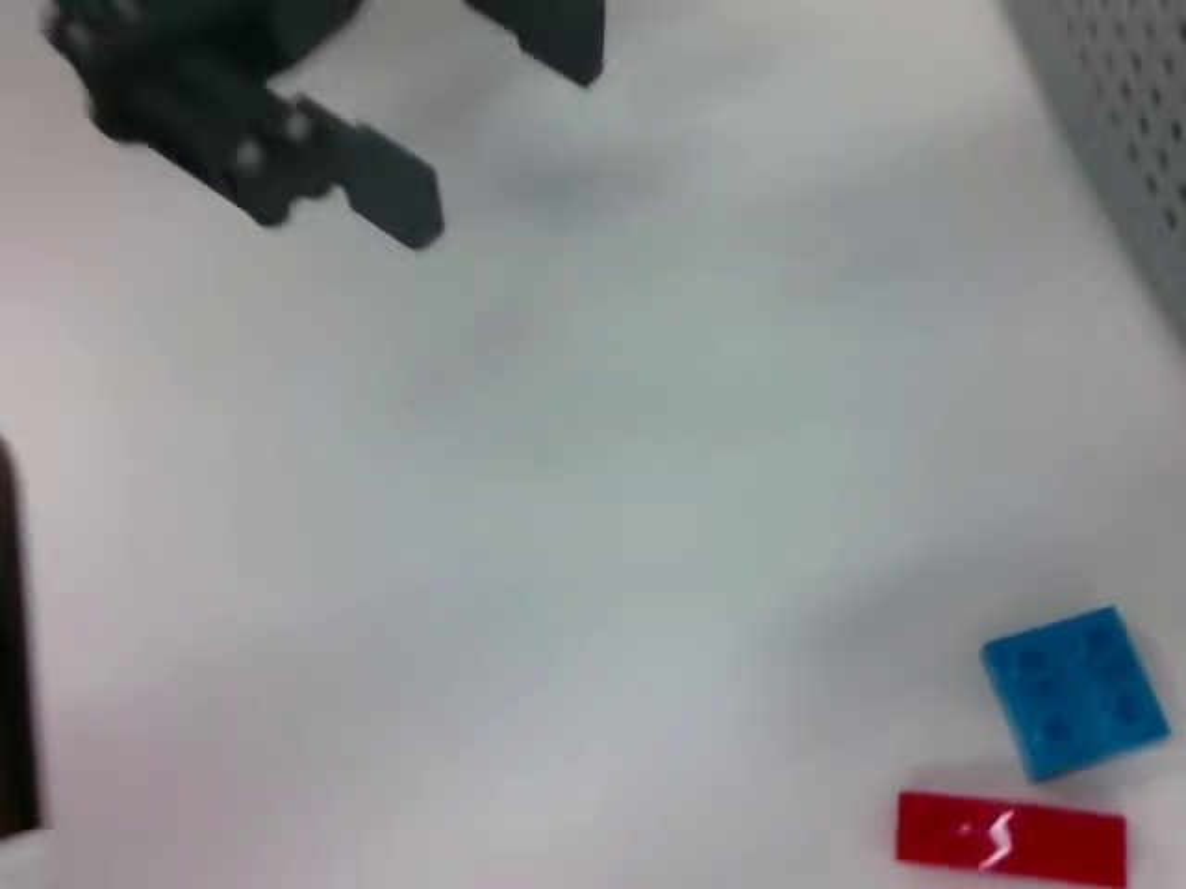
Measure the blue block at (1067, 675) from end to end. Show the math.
Actual span ~ 3.2 cm
Edges: (1048, 625), (1101, 759)
Span in pixels = sqrt((1101 - 1048)**2 + (759 - 625)**2) = 144 px
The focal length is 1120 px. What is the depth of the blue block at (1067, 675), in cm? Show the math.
Depth = focal length * actual span / span in pixels = 1120 * 3.2 / 144 = 24.9 cm
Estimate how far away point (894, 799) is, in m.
0.27
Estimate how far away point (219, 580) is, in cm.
32.1
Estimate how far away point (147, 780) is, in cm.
30.1
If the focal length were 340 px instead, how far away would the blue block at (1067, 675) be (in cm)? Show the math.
Depth = focal length * actual span / span in pixels = 340 * 3.2 / 144 = 7.6 cm
